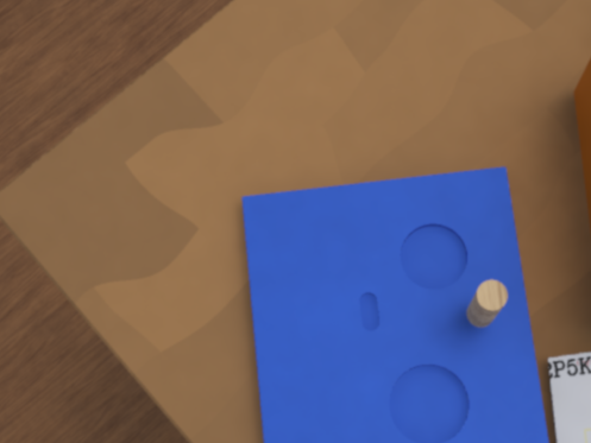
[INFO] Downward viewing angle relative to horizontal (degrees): 76
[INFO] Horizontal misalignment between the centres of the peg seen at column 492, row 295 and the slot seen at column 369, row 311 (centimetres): 7.0
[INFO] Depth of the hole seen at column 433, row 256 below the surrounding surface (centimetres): 0.6
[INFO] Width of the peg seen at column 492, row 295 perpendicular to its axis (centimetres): 1.8
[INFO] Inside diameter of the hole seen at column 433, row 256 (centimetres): 4.3
